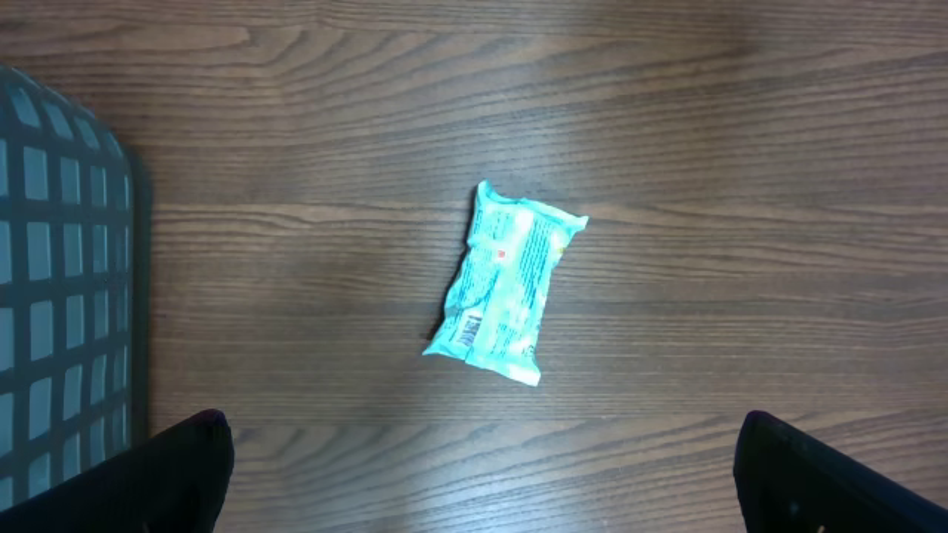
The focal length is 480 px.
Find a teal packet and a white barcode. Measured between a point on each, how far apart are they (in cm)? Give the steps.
Teal packet: pixel (522, 231), depth ≈ 32.6 cm
White barcode: pixel (471, 324), depth ≈ 32.9 cm
Gap across the image ≈ 7.2 cm
Depth gap = 32.9 - 32.6 = 0.3 cm
Total distance = sqrt(gap across the image^2 + depth gap^2) = sqrt(7.2^2 + 0.3^2) = 7.2 cm
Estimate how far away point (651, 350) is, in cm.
36.6
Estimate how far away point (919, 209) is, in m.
0.375
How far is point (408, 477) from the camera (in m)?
0.359
